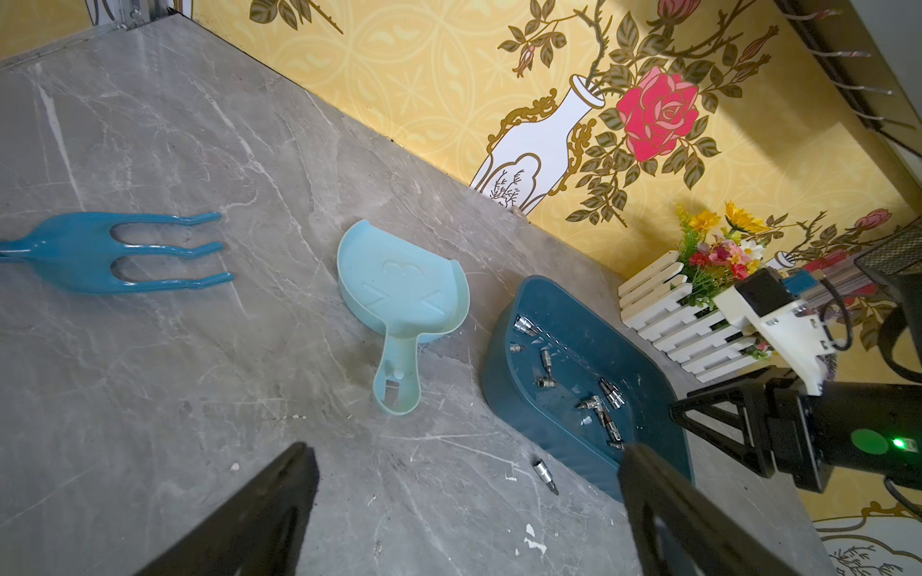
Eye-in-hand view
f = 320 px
Sideways adjustment for the blue hand rake located at (115, 252) in mm? Number only. Positive means right. -244
Do you need to move left to be aligned with the light blue dustpan located at (398, 294)? Reply YES or NO. YES
How much approach distance remains between the fingertips and the dark teal storage box located at (518, 398) in mm? Number only. 146
depth of the light blue dustpan located at (398, 294)
In mm, please. Number only. 343
What is the remaining forward travel for the fingers to reach the blue hand rake located at (115, 252) in mm? Number only. 147
Is the dark teal storage box located at (518, 398) sitting left or right of the fingertips? right
In the end effector's frame, where vertically is the blue hand rake located at (115, 252) compared with the gripper's line of pointing in mm? Number only. Positive means up. +2
